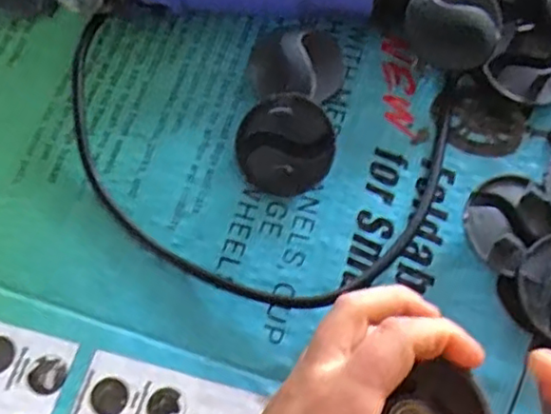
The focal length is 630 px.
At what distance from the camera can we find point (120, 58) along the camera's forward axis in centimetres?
39.5

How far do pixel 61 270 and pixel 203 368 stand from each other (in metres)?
0.10

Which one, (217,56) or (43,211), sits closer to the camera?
(43,211)

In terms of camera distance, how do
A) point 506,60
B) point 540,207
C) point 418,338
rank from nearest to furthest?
1. point 418,338
2. point 540,207
3. point 506,60

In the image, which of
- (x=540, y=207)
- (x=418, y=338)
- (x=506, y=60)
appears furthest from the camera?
(x=506, y=60)

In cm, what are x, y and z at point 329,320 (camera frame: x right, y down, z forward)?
(2.4, 5.0, 27.5)

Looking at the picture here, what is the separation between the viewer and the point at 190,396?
1.047 ft

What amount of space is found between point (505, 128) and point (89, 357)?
26.8cm

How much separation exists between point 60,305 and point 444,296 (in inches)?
8.09

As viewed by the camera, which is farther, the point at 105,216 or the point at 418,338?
the point at 105,216

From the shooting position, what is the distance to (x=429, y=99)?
1.241 ft

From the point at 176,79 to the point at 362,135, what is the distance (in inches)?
4.71

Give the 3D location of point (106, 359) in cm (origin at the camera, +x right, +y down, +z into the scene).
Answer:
(-8.7, 7.8, 32.7)

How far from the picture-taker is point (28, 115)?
37.8 cm

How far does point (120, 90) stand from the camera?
1.268ft

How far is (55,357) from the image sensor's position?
0.33 meters

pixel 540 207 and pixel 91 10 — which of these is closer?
pixel 540 207

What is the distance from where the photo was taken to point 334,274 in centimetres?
34.0

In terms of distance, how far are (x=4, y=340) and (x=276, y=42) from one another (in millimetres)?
222

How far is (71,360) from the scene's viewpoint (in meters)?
0.33

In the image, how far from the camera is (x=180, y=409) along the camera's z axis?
1.037 ft

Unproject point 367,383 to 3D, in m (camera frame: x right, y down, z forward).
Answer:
(0.036, 0.068, 0.242)

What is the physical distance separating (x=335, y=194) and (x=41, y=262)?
166 mm
